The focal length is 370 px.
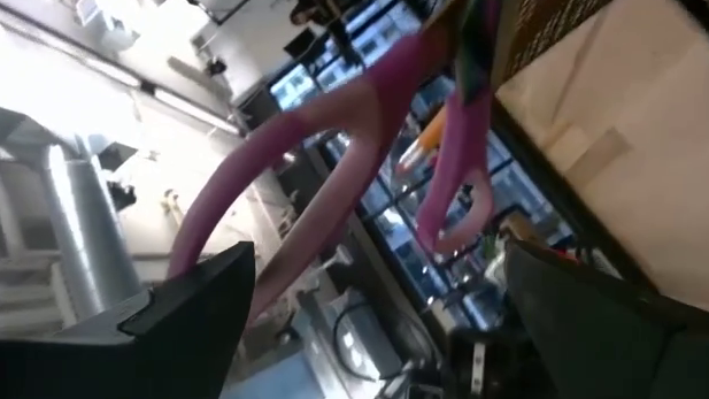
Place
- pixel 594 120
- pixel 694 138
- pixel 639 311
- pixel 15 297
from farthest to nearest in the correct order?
pixel 15 297 → pixel 594 120 → pixel 694 138 → pixel 639 311

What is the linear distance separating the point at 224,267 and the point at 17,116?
2389 millimetres

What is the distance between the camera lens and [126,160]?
7.859 ft

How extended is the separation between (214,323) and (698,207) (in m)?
0.34

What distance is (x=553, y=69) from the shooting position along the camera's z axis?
1.027 feet

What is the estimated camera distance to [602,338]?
72 millimetres

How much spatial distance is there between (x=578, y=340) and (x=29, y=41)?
2818 millimetres

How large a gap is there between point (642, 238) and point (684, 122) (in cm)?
20.2

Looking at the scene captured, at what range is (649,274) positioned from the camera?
16.23 inches

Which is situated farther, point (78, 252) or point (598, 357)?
point (78, 252)

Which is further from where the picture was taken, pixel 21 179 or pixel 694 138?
pixel 21 179

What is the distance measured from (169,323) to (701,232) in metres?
0.37

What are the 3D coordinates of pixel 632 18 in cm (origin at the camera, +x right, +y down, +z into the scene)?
(15.2, -9.8, 20.1)

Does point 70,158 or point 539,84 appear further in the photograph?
point 70,158

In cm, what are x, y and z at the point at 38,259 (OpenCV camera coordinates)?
(-151.5, 28.7, 177.0)

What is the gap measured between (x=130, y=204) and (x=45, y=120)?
69.7 centimetres

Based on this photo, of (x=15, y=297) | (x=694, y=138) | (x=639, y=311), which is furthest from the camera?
(x=15, y=297)

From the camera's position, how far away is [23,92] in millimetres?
1869

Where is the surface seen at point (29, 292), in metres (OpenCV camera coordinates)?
(-1.467, 0.420, 1.666)

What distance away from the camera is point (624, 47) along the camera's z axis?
0.724ft

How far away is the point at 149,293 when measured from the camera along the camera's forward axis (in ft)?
0.24

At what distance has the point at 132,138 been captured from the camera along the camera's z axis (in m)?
2.37

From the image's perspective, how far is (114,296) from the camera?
5.657ft
